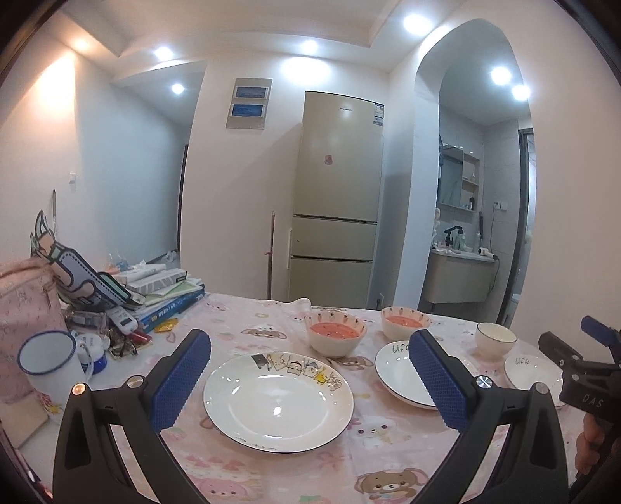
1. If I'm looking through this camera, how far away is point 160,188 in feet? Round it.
Roughly 10 ft from the viewpoint.
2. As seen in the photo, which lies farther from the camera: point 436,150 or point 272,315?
Point 436,150 is farther.
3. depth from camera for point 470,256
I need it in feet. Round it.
About 5 ft.
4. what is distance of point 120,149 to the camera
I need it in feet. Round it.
Close to 6 ft.
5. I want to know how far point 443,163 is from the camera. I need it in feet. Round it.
The camera is 6 ft from point 443,163.
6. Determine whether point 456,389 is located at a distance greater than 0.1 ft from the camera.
Yes
